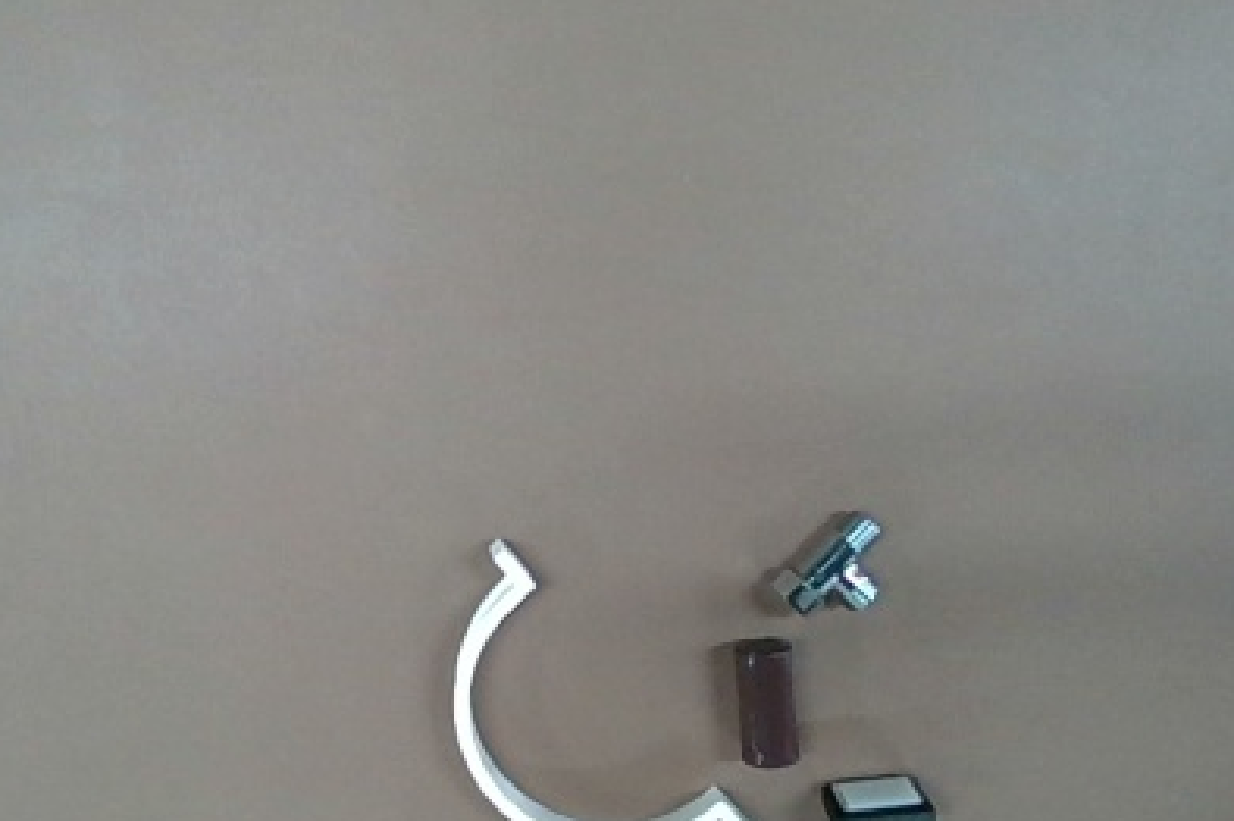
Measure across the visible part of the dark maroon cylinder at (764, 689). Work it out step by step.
Actual size ≈ 6.6 cm
Endpoints: (761, 639), (771, 767)
Size in the image = √((771 - 761)² + (767 - 639)²) = 128 px
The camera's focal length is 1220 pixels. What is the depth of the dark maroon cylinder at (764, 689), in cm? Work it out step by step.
Distance from the camera = focal length × actual size / size in the image = 1220 × 6.6 / 128 = 62.9 cm
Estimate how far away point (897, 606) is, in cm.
62.8
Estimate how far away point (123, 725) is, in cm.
63.7
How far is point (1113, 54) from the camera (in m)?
0.58
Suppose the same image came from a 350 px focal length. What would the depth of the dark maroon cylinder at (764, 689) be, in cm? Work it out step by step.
Distance from the camera = focal length × actual size / size in the image = 350 × 6.6 / 128 = 18.0 cm
